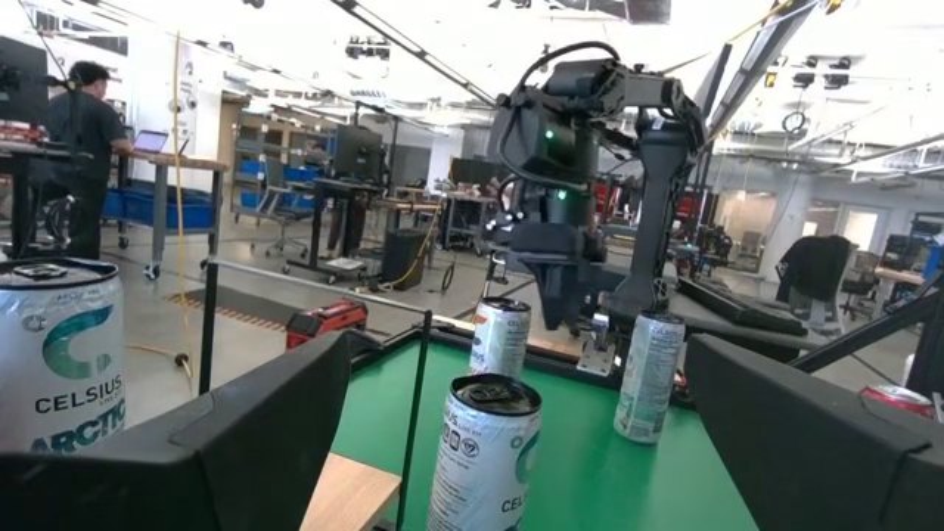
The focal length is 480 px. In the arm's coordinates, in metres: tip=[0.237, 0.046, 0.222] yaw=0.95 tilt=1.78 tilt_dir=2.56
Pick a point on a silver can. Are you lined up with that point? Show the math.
Silver can: pixel (493, 404)
Where the gripper would land, going straight down: below the picture
Error right in the picture ≈ 0.011 m
Error up in the picture ≈ 0.146 m
Picture right, in the arm's axes = (cos(yaw), sin(yaw)) = (cos(0.95), sin(0.95)) = (0.582, 0.813)
Picture up, in the arm's axes = (-sin(yaw), cos(yaw)) = (-0.813, 0.582)
Move = error right × picture right + error up × picture up = 0.011 × (0.582, 0.813) + 0.146 × (-0.813, 0.582) = (-0.112, 0.094) m
New position = tip + move = (0.237, 0.046) + (-0.112, 0.094) = (0.125, 0.140) m
Distance to move = √((-0.112)² + 0.094²) = 0.146 m
Lined up (within 0.02 m)? 0.146 ≥ 0.02, so no
